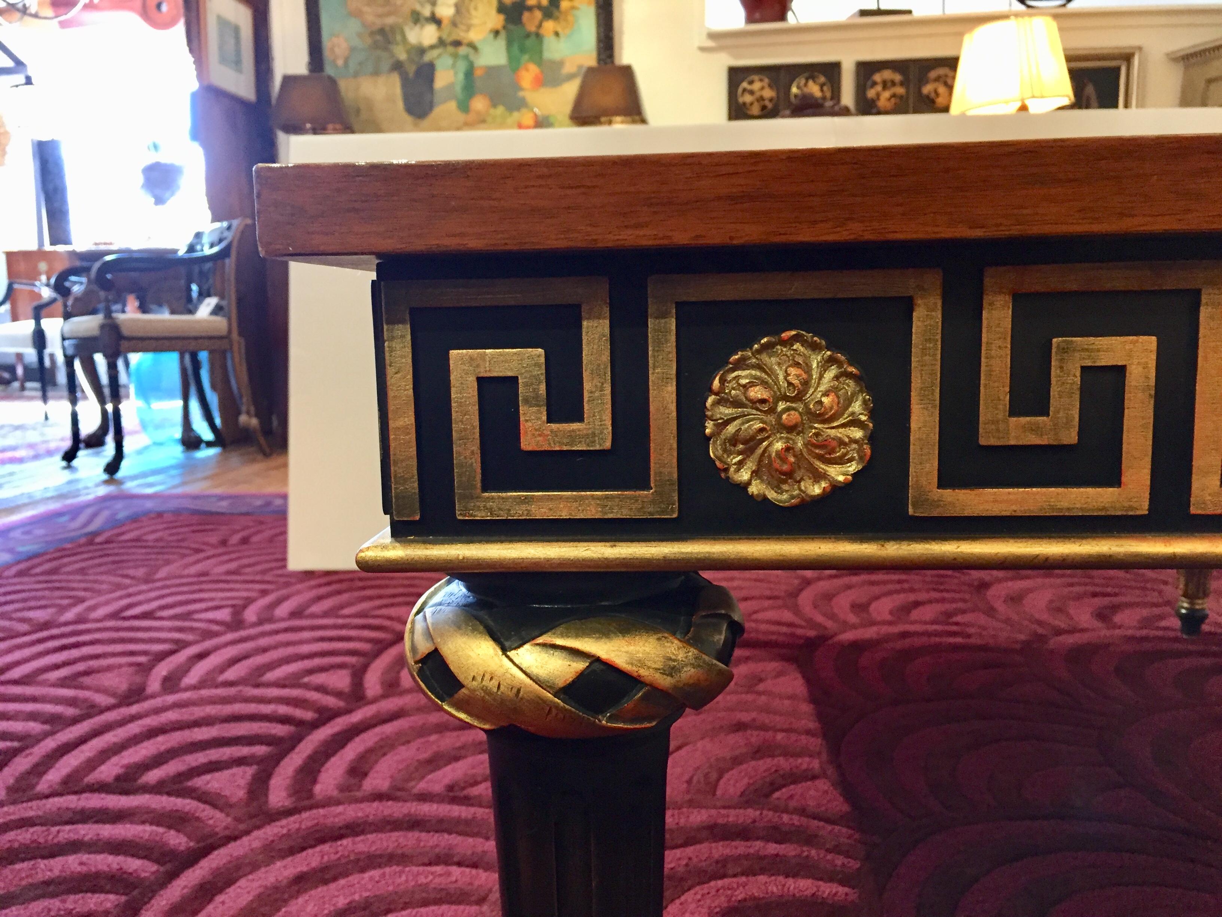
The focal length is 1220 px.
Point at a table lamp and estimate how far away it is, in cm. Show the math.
Location: (1012, 69)
Endpoints: (954, 87), (1063, 51)
Size in the image = sqrt((1063 - 954)^2 + (87 - 51)^2) = 115 px
Real size: about 32.1 cm
Distance from the camera = focal length * real size / size in the image = 1220 * 32.1 / 115 = 340.5 cm
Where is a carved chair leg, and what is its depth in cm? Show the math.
Location: (115, 417)
Endpoints: (112, 357), (115, 475)
Size in the image = sqrt((115 - 112)^2 + (475 - 357)^2) = 118 px
Real size: about 38.3 cm
Distance from the camera = focal length * real size / size in the image = 1220 * 38.3 / 118 = 396.0 cm
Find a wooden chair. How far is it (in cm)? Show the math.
Location: (165, 328)
Endpoints: (65, 460), (248, 220)
Size in the image = sqrt((248 - 65)^2 + (460 - 220)^2) = 302 px
Real size: about 105.2 cm
Distance from the camera = focal length * real size / size in the image = 1220 * 105.2 / 302 = 425.0 cm
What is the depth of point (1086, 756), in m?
1.957
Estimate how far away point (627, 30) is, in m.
4.434
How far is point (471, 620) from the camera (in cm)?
145.6
